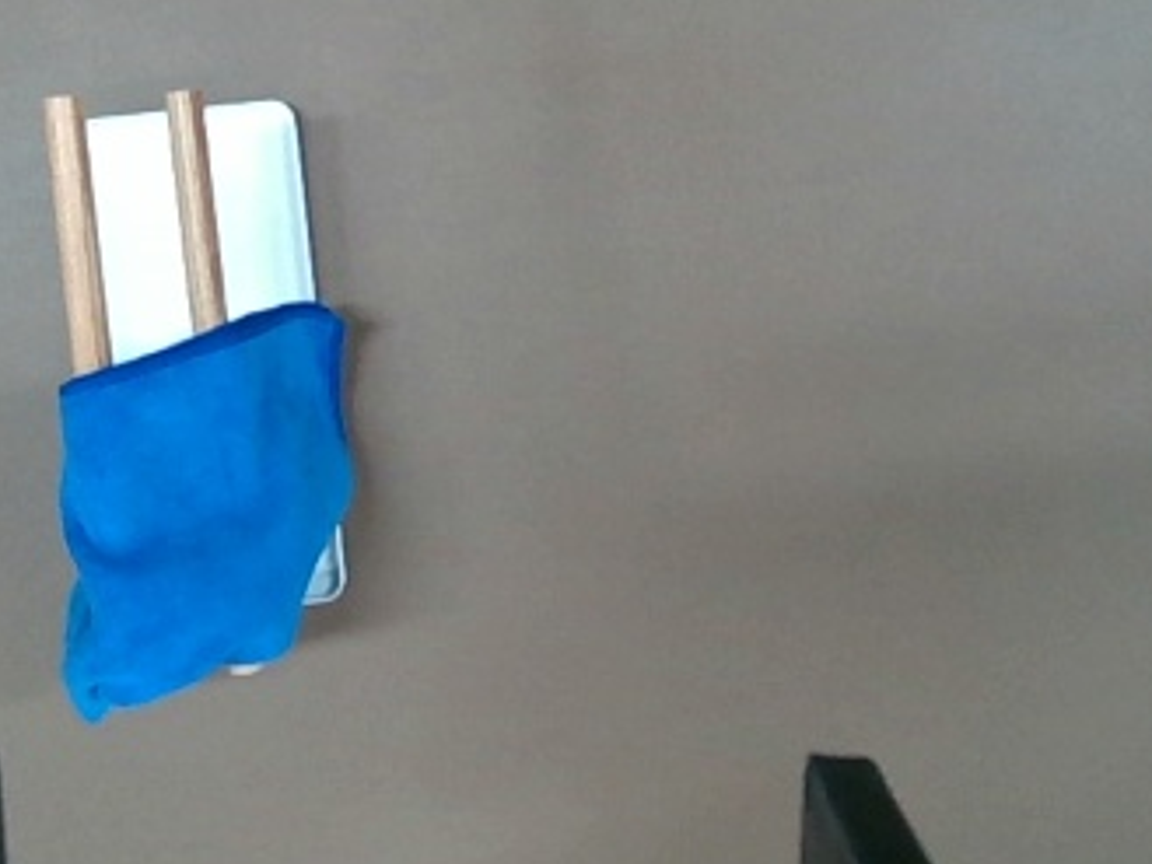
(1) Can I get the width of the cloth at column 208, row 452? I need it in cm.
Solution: 12.3 cm.
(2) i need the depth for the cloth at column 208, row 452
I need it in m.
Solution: 0.556 m.
